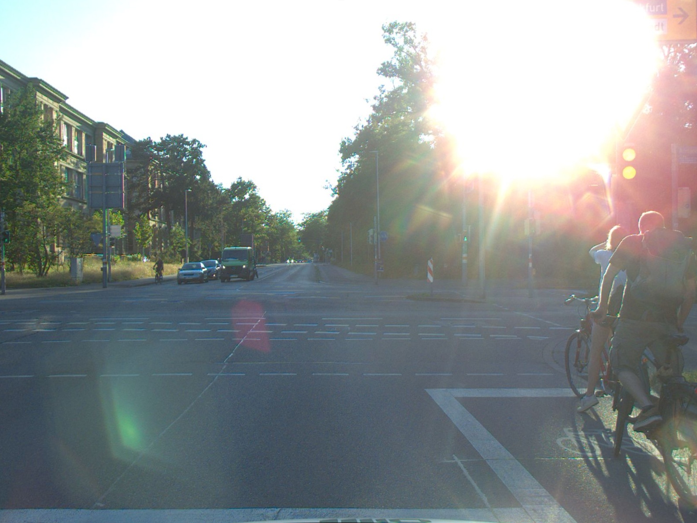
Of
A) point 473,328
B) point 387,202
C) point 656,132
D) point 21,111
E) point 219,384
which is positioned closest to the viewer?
point 219,384

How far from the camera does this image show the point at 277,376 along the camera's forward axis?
9.12 m

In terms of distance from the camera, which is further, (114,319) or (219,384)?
(114,319)

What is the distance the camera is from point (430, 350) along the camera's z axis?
1176 centimetres

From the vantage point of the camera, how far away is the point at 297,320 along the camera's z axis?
17.2 meters

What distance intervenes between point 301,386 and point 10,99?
4537cm

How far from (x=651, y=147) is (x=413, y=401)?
1447 inches

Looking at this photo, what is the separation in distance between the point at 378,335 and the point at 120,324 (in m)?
6.82

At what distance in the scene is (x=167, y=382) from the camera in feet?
28.5

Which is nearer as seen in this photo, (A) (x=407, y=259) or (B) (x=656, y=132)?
(B) (x=656, y=132)

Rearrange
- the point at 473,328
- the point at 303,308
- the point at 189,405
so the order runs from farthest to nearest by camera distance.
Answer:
the point at 303,308 → the point at 473,328 → the point at 189,405

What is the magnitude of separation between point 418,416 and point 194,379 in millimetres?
3270

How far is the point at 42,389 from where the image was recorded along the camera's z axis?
8325 mm

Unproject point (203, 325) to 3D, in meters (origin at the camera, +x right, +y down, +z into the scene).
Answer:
(-3.34, 1.41, 16.13)

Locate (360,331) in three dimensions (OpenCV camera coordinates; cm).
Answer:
(24, 139, 1480)

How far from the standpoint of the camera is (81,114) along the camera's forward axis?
2904 inches

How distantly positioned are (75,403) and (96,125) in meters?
77.5

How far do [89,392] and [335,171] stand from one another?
5045cm

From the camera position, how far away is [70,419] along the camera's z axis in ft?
22.4

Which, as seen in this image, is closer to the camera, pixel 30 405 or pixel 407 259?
pixel 30 405

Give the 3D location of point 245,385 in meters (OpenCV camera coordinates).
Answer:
(-1.26, 1.43, 8.55)

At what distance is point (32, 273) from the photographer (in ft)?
134

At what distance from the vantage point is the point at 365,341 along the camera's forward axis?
13079 millimetres
